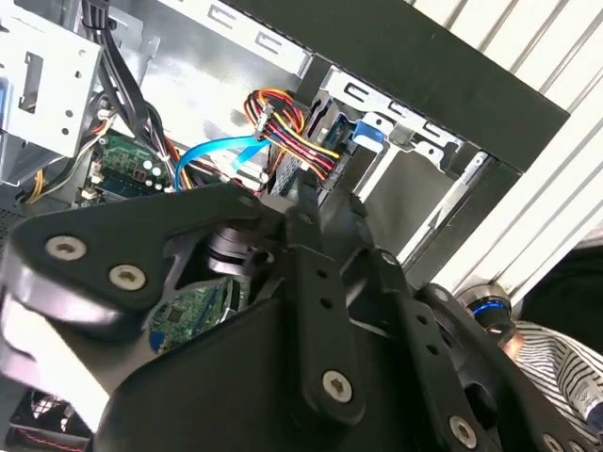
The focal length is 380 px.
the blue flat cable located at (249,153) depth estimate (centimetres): 29.3
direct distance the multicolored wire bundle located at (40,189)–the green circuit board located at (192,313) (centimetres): 20.6
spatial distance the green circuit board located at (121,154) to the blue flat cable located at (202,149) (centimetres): 15.0
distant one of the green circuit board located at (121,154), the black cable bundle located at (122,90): green circuit board
